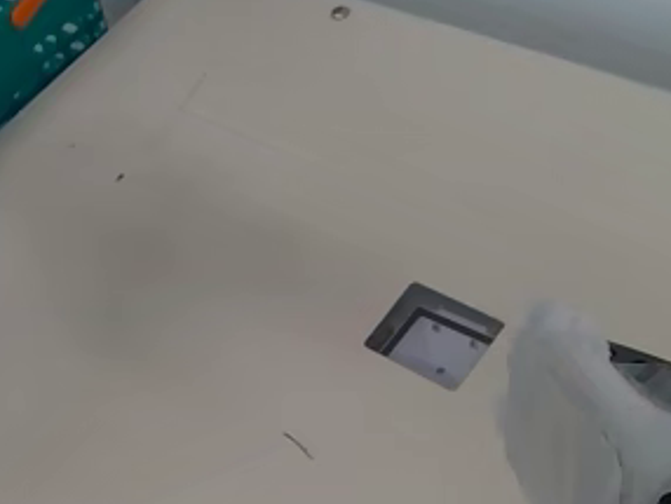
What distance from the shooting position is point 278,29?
711mm

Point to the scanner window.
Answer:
[432,341]

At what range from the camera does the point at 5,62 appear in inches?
27.54

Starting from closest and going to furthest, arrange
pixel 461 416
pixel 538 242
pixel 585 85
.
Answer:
pixel 461 416, pixel 538 242, pixel 585 85

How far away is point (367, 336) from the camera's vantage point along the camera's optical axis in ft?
1.738

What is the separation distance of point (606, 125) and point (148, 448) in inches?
13.46

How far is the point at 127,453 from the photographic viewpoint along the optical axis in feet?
1.668

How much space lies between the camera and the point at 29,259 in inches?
24.25

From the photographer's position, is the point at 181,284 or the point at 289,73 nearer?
the point at 181,284

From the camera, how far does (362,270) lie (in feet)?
1.834

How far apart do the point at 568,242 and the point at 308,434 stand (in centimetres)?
18.8

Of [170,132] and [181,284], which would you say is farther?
[170,132]

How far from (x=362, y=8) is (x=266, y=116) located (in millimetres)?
120

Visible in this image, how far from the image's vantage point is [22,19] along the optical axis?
68.8 centimetres

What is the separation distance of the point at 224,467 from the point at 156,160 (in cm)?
24.8

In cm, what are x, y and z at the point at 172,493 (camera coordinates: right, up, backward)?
(-8.9, -13.2, -48.8)

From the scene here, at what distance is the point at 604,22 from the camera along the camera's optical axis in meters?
0.653

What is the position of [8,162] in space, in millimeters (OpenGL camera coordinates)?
(-242, 65, -681)
